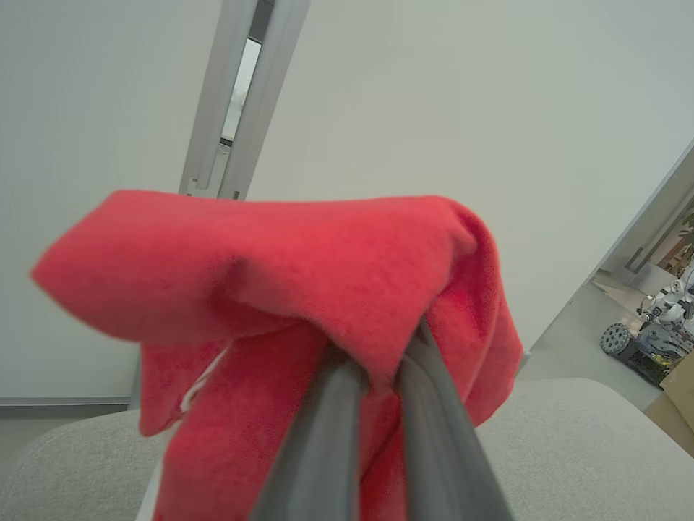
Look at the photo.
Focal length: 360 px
Between pixel (342, 24) and the seat at (592, 449), the one that lies farther from the camera is the seat at (592, 449).
Between pixel (250, 92) and pixel (579, 235), the one that lies farther from the camera is pixel (579, 235).
Between pixel (655, 251) and pixel (176, 121), the one that lies farther from the camera is pixel (655, 251).
Between pixel (130, 116) and pixel (677, 123), the one that lies farther from the camera is pixel (677, 123).
The segment joining the seat at (592, 449) and pixel (579, 235) has a length of 0.530 metres.
distance from pixel (130, 116) to pixel (655, 251) is roughly 4.937 metres
